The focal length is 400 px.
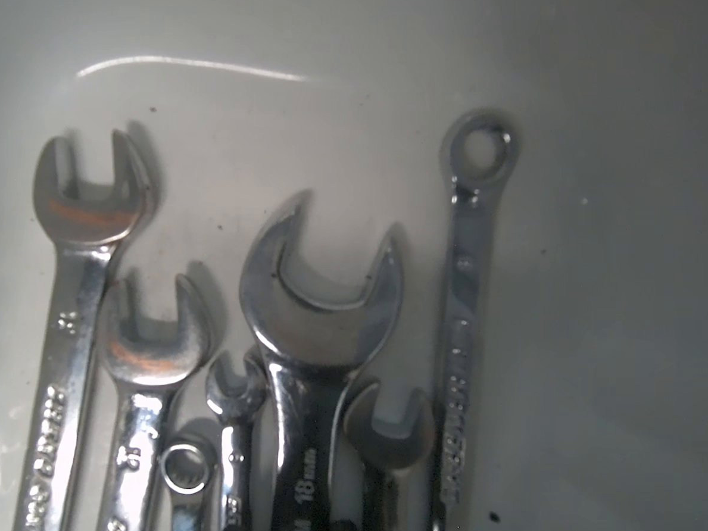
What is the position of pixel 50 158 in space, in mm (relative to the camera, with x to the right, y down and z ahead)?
(-68, -23, 81)

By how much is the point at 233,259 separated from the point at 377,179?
36 mm

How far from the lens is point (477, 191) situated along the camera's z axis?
0.317 feet

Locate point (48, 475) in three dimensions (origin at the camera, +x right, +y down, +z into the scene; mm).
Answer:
(-74, 48, 82)

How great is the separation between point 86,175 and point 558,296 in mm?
110

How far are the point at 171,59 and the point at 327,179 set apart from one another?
0.043 m

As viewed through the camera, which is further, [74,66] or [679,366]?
[679,366]

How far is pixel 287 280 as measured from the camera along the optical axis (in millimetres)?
87

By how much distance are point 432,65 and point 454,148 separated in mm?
17

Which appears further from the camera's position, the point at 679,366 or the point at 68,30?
the point at 679,366

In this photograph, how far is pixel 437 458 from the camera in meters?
0.096

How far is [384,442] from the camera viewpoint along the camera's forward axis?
9.0 centimetres

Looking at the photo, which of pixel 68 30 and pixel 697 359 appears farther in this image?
pixel 697 359

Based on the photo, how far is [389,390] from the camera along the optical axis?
9.3cm

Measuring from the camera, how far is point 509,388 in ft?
0.325

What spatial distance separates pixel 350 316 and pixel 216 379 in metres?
0.033

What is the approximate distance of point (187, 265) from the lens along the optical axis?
8.9 cm

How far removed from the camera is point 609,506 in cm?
10.3

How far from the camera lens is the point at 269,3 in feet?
0.292

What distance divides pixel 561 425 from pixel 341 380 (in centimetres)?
5.3

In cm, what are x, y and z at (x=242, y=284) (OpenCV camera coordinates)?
(-2.5, 0.4, 8.5)
